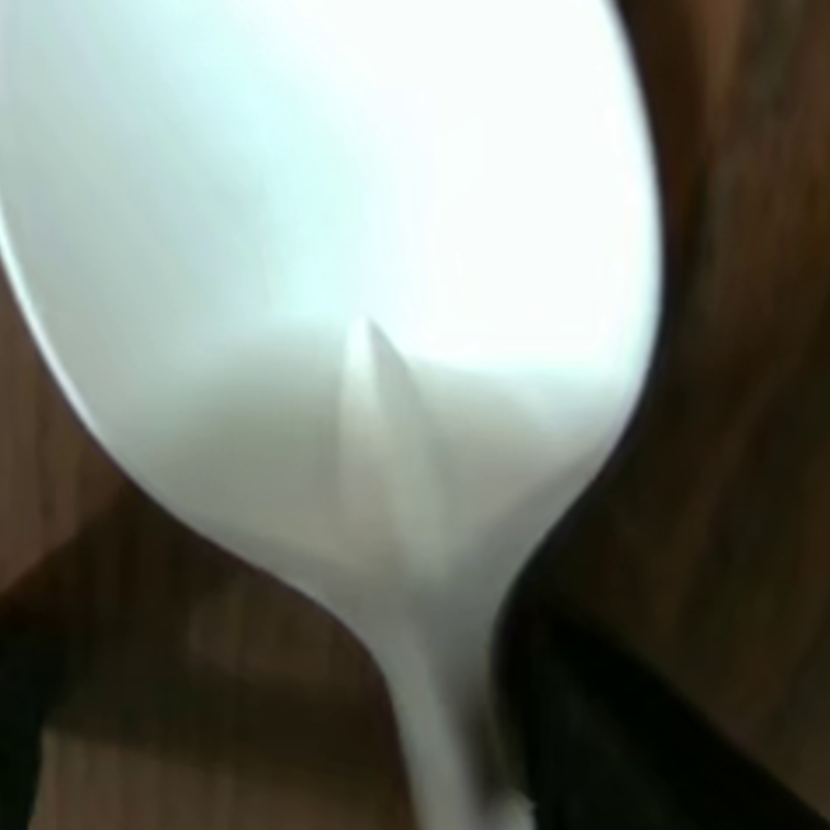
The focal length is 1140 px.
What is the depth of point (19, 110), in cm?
7.2
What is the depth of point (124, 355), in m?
0.078
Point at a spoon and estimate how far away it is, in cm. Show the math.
Pixel: (302, 96)
Opposite edges: (37, 333), (654, 188)
Size in pixels = sqrt((654 - 37)^2 + (333 - 188)^2) = 634 px
Actual size ≈ 4.2 cm
Depth = focal length * actual size / size in pixels = 1140 * 4.2 / 634 = 7.6 cm
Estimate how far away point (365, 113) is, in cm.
7.2
